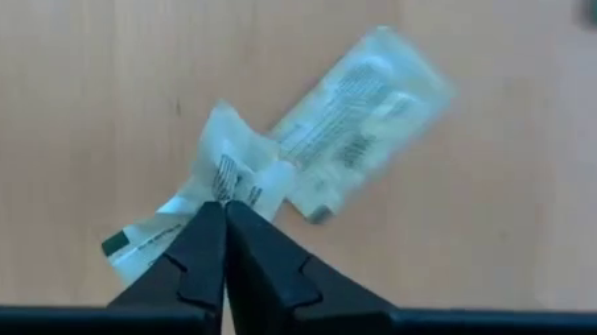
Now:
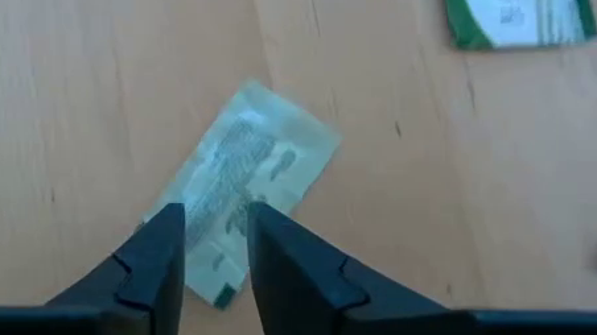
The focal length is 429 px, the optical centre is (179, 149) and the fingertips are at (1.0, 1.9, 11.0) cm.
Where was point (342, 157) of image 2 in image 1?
[450, 112]
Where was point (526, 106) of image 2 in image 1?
out of view
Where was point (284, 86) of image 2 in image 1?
[411, 33]
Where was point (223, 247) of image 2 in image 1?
[329, 174]
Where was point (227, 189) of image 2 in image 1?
[342, 124]
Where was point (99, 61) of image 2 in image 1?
out of view
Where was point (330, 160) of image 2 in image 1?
[439, 113]
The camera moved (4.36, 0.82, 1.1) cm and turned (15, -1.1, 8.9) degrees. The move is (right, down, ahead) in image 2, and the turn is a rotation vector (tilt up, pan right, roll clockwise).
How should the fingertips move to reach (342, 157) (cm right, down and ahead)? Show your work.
In image 1: (450, 112)
Lens distortion: small
Corrected for the turn = (450, 112) rotated by (-15, 1.1, -8.9) degrees = (461, 182)
Disparity in x = 461 - 342 = 119 px
Pixels from centre = 461 - 179 = 282 px
Depth = (focal length * move right - pixels from centre * move ahead) / disparity = (429 * 4.36 - 282 * 1.1) / 119 = (1870.44 - 310.2) / 119 = 1560.24 / 119 = 13.1 cm
Right of the camera = (x - centre x) * depth / focal length = (342 - 179) * 13.1 / 429 = 5.0 cm
Down from the camera = (y - centre y) * depth / focal length = (157 - 149) * 13.1 / 429 = 0.2 cm
Offset = (right, down, depth) - fingertips = (5.0, 0.2, 13.1) - (1.0, 1.9, 11.0) = (4.0, -1.7, 2.1) cm
Would the fingertips close on that exact spot? no
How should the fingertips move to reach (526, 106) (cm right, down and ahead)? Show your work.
In image 1: out of view, so can't triangulate
Estimated depth: about 12.6 cm
Right of the camera = (x - centre x) * depth / focal length = (526 - 179) * 12.6 / 429 = 10.2 cm
Down from the camera = (y - centre y) * depth / focal length = (106 - 149) * 12.6 / 429 = -1.3 cm
Offset = (right, down, depth) - fingertips = (10.2, -1.3, 12.6) - (1.0, 1.9, 11.0) = (9.2, -3.2, 1.6) cm
Would the fingertips close on that exact spot? no
